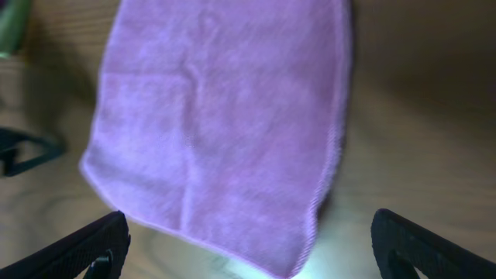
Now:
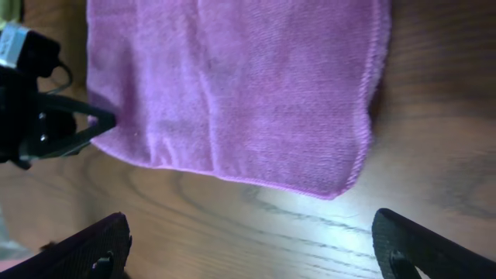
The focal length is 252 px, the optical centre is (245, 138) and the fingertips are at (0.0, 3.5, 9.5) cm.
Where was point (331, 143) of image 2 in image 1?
[287, 229]
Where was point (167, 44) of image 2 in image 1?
[163, 111]
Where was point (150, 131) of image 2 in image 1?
[127, 180]
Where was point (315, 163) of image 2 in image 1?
[273, 243]
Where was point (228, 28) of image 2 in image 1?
[220, 115]
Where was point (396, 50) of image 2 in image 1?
[345, 171]
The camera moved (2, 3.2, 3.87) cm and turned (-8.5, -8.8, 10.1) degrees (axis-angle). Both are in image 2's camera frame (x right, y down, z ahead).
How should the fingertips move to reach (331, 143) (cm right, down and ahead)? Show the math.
In image 1: (287, 229)
Lens distortion: small
Without the rotation = (287, 229) rotated by (8.5, 8.8, -10.1) degrees = (338, 180)
Shift in y = 180 - 143 = 37 px
Pixels from centre = 180 - 138 = 42 px
Depth = (focal length · move down - pixels from centre · move ahead) / shift = (252 · 3.2 - 42 · 3.87) / 37 = (806.4 - 162.54) / 37 = 643.86 / 37 = 17.4 cm
Right of the camera = (x - centre x) · depth / focal length = (331 - 245) · 17.4 / 252 = 5.9 cm
Down from the camera = (y - centre y) · depth / focal length = (143 - 138) · 17.4 / 252 = 0.3 cm
Offset = (right, down, depth) - fingertips = (5.9, 0.3, 17.4) - (0.0, 3.5, 9.5) = (5.9, -3.2, 7.9) cm
Between the fingers? no
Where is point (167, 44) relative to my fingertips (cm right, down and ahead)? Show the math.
In image 1: (163, 111)
Lens distortion: small
Without the rotation = (163, 111) rotated by (8.5, 8.8, -10.1) degrees = (196, 86)
Shift in y = 86 - 44 = 42 px
Pixels from centre = 86 - 138 = -52 px
Depth = (focal length · move down - pixels from centre · move ahead) / shift = (252 · 3.2 - (-52) · 3.87) / 42 = (806.4 - (-201.24)) / 42 = 1007.64 / 42 = 24.0 cm
Right of the camera = (x - centre x) · depth / focal length = (167 - 245) · 24.0 / 252 = -7.4 cm
Down from the camera = (y - centre y) · depth / focal length = (44 - 138) · 24.0 / 252 = -9.0 cm
Offset = (right, down, depth) - fingertips = (-7.4, -9.0, 24.0) - (0.0, 3.5, 9.5) = (-7.4, -12.5, 14.5) cm
Between the fingers? no
